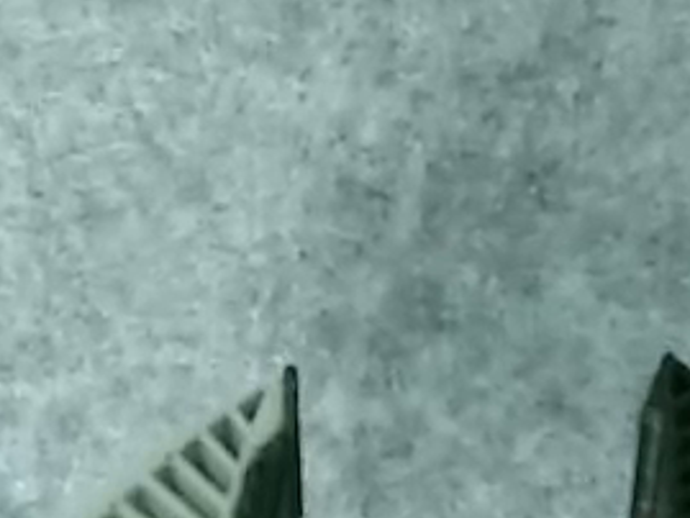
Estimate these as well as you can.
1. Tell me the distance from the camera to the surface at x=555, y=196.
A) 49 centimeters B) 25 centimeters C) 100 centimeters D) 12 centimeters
D
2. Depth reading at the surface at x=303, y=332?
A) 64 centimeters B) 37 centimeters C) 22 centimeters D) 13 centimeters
D
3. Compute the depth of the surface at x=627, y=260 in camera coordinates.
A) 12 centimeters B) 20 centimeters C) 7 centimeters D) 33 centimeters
A
